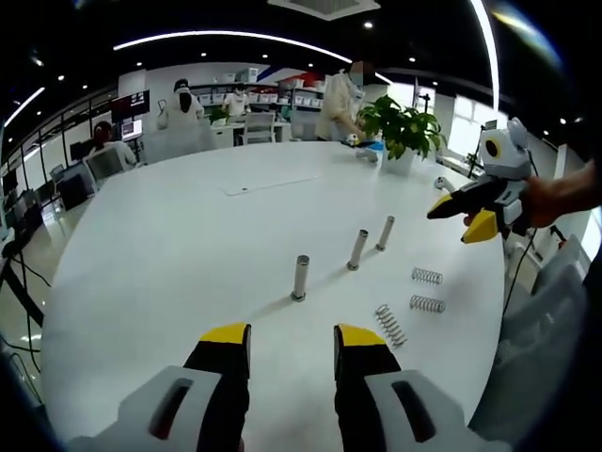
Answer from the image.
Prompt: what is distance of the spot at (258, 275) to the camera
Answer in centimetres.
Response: 24.6

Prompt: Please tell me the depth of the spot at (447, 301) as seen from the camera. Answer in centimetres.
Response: 21.3

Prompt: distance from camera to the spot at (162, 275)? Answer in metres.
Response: 0.225

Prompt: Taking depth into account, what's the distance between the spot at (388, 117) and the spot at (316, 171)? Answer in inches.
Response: 15.2

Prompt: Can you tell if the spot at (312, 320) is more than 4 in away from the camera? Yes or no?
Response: yes

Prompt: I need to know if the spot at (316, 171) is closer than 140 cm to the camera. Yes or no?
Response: yes

